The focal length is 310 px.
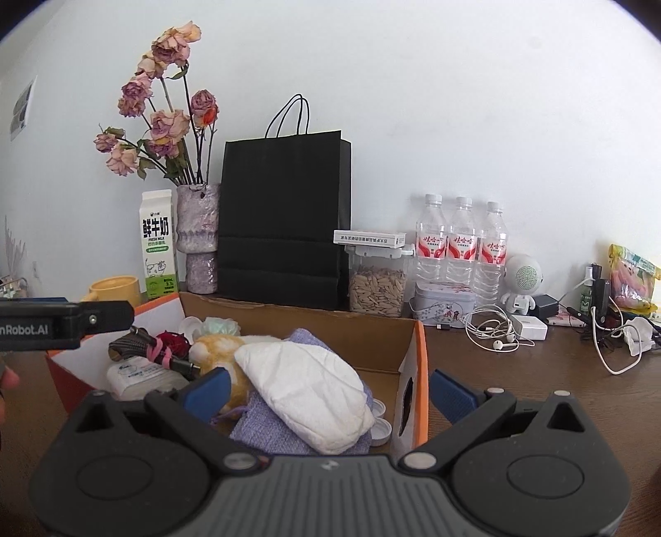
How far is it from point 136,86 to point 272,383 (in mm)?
587

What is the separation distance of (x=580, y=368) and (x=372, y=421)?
37.4cm

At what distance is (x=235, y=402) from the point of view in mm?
219

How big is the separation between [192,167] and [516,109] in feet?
2.404

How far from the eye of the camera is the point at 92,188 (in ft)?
2.588

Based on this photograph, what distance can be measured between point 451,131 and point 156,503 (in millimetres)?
674

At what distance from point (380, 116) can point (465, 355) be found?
490mm

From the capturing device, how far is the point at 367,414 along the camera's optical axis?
206mm

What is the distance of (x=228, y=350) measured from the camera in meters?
0.257

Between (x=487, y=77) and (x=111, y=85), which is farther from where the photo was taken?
(x=111, y=85)

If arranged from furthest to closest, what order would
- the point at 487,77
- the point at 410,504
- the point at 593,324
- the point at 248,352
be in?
the point at 487,77 > the point at 593,324 > the point at 248,352 > the point at 410,504

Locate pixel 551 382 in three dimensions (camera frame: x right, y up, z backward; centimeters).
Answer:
(28.7, -11.0, -31.5)

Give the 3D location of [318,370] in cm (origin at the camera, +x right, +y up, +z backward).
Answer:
(-1.0, -5.4, -22.8)

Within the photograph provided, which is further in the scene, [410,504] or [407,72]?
[407,72]

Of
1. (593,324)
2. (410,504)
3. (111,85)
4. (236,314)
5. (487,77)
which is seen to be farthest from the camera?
(111,85)

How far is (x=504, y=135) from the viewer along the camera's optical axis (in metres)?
0.497

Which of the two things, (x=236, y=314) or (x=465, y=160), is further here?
(x=465, y=160)

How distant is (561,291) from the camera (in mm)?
549

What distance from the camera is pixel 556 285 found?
1.801 ft

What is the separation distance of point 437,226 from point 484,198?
4.90 inches

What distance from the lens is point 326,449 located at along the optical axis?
0.174 meters

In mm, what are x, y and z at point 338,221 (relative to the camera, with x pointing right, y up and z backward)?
(12, 132, -519)

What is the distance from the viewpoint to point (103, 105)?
0.692 m
